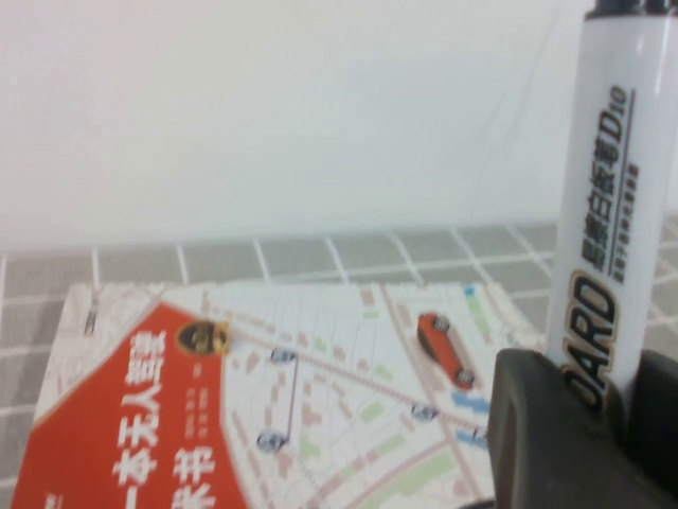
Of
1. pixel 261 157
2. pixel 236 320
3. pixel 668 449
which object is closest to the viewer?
pixel 668 449

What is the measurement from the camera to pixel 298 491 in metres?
0.26

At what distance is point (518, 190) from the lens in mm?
487

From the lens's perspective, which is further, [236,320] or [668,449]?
[236,320]

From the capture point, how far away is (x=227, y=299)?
36.5cm

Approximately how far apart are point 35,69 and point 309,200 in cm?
18.2

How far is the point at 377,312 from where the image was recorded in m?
0.37

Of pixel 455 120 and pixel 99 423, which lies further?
pixel 455 120

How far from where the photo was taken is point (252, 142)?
1.315ft

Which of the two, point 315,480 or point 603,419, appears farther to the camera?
point 315,480

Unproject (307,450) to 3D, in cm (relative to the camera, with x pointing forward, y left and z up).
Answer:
(28.1, 1.1, -8.1)

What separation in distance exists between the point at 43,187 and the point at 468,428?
27.7cm

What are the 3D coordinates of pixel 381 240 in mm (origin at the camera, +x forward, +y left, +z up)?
(467, -36, 17)

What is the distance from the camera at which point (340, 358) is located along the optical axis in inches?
13.11

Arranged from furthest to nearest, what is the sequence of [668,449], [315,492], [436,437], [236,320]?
[236,320], [436,437], [315,492], [668,449]

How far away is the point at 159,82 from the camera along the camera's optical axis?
1.188 ft

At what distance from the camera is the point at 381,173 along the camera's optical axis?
44.2 centimetres

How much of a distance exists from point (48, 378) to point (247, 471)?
106mm

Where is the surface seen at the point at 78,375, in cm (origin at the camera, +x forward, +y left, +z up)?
(30.2, 11.8, -5.2)

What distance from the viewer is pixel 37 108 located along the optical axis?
0.35 m

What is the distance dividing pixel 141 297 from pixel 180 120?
4.21 inches

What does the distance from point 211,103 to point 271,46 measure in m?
0.05

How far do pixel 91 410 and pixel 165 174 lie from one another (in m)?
0.17
